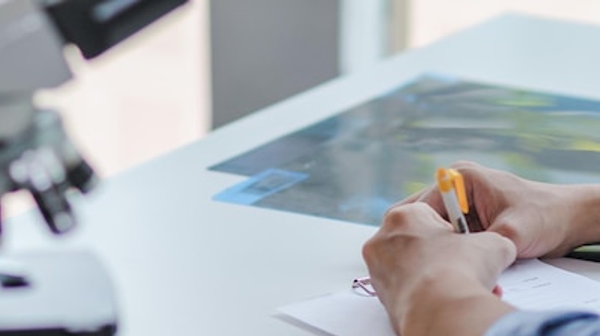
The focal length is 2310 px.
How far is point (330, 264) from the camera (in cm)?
177.9
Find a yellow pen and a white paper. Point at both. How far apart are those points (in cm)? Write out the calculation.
Yellow pen: pixel (454, 198), depth ≈ 172.2 cm
White paper: pixel (514, 290), depth ≈ 170.8 cm
Gap in the image plane ≈ 8.1 cm
Depth gap = 172.2 - 170.8 = 1.4 cm
Straight-line distance = √(gap in the image plane² + depth gap²) = √(8.1² + 1.4²) = 8.2 cm
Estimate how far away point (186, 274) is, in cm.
174.7
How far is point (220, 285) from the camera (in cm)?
172.3
